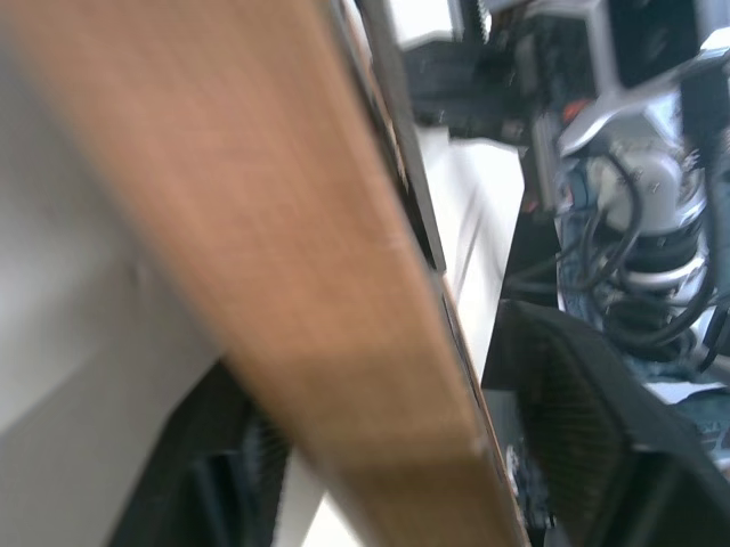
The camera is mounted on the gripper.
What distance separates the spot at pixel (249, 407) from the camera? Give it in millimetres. approx. 65 mm
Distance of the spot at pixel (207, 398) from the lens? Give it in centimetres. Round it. approx. 7 cm
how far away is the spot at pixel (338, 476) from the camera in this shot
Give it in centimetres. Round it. approx. 7 cm
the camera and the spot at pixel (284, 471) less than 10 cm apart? yes
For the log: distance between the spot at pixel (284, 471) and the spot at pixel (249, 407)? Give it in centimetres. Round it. approx. 2 cm
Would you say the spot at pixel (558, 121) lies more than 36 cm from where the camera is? no
